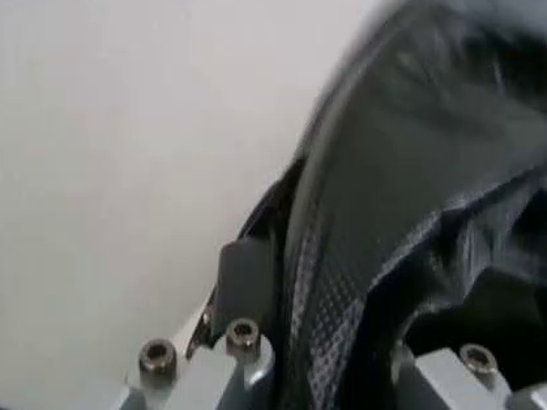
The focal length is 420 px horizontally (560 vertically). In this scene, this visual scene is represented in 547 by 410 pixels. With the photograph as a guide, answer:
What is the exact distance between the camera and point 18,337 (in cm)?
42.4

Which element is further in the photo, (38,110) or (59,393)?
(59,393)

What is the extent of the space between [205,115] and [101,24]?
0.102 m

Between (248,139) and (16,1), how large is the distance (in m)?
0.204

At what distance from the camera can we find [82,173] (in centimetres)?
37.7

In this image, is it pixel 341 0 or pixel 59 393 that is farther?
pixel 59 393

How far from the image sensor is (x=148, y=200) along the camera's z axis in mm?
399

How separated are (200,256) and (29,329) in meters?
0.189

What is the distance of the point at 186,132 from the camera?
384 millimetres

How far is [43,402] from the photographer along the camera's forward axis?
0.460 meters

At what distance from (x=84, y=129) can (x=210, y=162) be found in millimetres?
114

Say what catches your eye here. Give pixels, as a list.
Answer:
- garbage bag [490, 182]

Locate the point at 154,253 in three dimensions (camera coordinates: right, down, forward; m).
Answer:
(-0.120, 0.037, 0.421)

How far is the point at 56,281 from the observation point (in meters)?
0.410

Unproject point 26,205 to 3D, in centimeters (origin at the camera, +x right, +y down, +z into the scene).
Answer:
(-22.7, 0.0, 37.7)

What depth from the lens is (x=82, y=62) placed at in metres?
0.345

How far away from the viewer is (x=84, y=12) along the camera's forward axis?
33.3 cm

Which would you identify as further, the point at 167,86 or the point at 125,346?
the point at 125,346
